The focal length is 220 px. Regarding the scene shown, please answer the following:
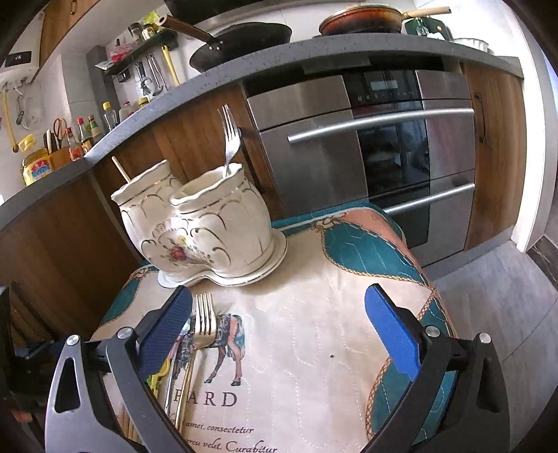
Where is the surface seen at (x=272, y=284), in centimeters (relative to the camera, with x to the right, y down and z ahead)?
(-0.4, 5.9, 21.9)

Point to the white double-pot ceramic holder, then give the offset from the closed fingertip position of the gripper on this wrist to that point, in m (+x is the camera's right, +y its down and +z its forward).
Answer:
(206, 227), offset (-0.061, -0.038, 0.049)

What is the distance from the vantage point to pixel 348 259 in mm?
211

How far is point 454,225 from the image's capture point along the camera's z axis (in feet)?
1.67

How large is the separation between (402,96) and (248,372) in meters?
0.55

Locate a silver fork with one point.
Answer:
(230, 139)

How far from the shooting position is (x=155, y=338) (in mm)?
66

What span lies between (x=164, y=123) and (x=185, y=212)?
1.110 ft

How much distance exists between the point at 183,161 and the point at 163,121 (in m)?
0.11

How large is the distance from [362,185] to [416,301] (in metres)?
0.37

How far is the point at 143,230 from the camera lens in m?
0.20

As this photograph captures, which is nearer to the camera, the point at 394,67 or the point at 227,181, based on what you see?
the point at 227,181

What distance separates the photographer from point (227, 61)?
1.588 ft

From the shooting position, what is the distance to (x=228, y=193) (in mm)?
181

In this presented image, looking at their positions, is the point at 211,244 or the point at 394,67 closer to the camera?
the point at 211,244

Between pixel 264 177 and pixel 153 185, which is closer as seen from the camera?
pixel 153 185

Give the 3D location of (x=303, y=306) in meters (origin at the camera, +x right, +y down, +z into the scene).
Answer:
(0.025, 0.070, 0.182)

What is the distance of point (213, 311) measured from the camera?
8.27 inches

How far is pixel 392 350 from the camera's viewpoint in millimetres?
74

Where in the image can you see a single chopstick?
(120, 169)
